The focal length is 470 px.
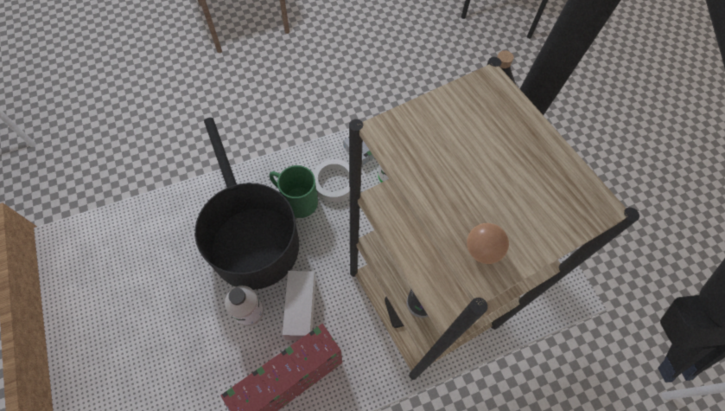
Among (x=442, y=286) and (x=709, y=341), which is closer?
(x=709, y=341)

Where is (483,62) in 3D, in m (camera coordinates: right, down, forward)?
(0.648, -0.763, 2.544)

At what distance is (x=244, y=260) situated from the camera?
1036mm

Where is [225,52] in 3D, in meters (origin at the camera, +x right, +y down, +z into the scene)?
(-0.730, -0.818, 2.537)

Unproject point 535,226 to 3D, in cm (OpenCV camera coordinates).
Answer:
(18.0, 2.2, 49.6)

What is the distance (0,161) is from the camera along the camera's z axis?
7.252ft

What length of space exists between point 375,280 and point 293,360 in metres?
0.273

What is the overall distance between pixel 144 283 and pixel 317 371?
17.43 inches

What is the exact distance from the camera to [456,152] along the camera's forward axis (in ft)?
1.754

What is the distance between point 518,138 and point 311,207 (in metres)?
0.603

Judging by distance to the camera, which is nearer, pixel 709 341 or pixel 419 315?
pixel 709 341

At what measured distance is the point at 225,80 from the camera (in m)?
2.451

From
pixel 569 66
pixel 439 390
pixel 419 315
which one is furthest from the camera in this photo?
pixel 439 390

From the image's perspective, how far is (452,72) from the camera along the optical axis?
2.510 m

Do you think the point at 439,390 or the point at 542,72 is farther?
the point at 439,390

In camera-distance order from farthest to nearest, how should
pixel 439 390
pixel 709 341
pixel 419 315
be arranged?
pixel 439 390 > pixel 419 315 > pixel 709 341

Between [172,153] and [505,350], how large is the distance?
6.012 ft

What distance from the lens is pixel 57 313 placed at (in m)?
0.980

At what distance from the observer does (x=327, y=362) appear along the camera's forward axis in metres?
0.819

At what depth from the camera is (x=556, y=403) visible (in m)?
1.797

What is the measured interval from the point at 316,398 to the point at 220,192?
454 millimetres

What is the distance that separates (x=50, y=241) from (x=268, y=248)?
483mm

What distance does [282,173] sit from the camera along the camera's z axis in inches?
40.38
